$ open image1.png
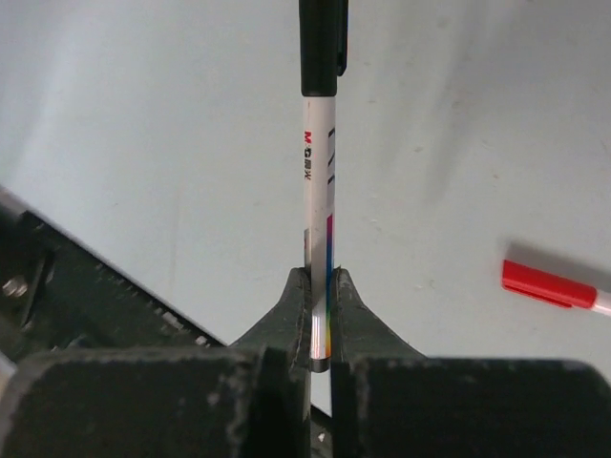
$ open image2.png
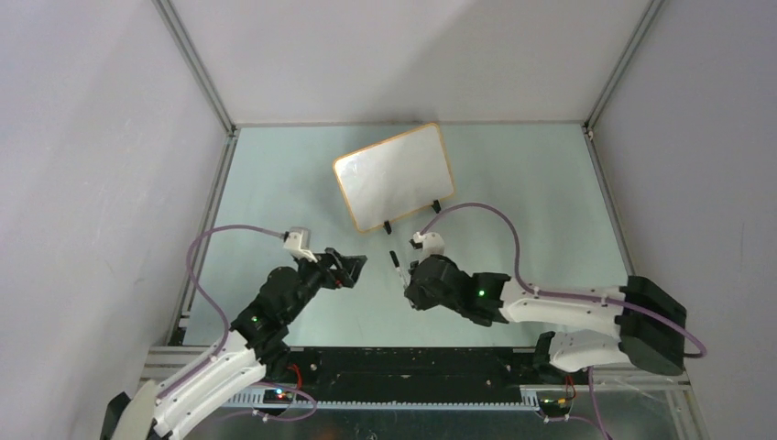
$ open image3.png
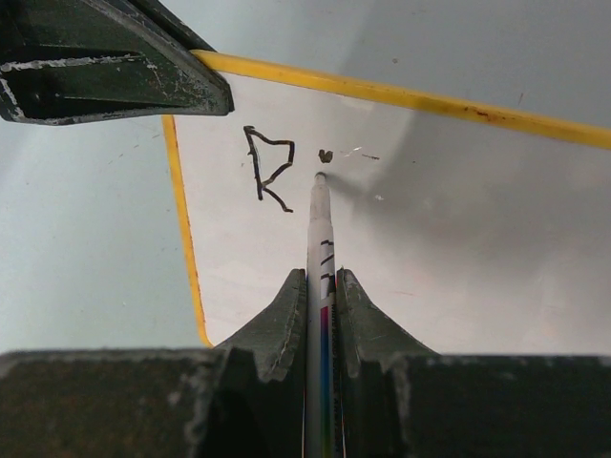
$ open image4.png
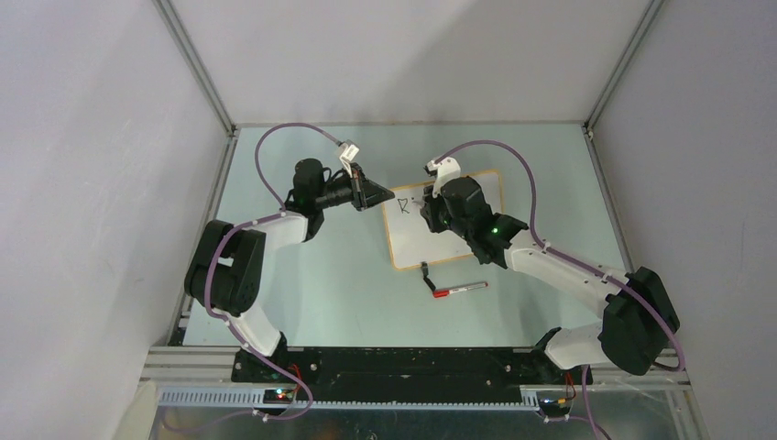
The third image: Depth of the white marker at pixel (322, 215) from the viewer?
16.0 cm.
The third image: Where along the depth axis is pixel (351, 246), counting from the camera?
Somewhere near 20.6 cm.
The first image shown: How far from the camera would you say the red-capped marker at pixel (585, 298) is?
Roughly 17.9 cm from the viewpoint.
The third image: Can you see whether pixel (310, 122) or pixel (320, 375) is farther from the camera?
My answer is pixel (310, 122).
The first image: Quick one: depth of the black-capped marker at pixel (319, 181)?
Roughly 12.9 cm from the viewpoint.
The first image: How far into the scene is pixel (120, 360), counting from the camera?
The camera is 3.5 cm from pixel (120, 360).
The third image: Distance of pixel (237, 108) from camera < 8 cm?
no
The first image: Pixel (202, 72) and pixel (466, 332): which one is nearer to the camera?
Pixel (466, 332) is nearer.
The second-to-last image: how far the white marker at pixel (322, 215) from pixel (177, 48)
Somewhere around 8.3 cm.
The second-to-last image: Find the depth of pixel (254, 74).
Depth: 16.7 cm.
